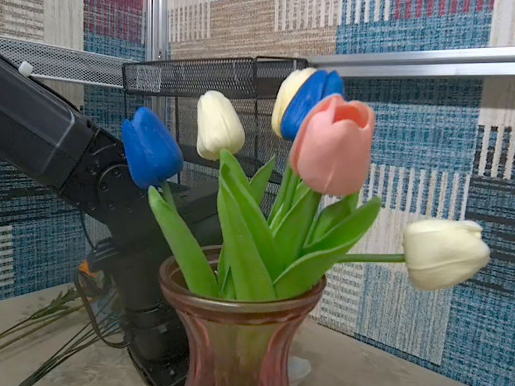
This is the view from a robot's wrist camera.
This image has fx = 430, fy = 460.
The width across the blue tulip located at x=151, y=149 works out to 3.1 cm.
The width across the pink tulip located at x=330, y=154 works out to 3.1 cm.
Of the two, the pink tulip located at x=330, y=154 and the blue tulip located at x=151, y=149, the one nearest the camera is the pink tulip.
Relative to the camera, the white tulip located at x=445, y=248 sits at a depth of 22.3 cm.
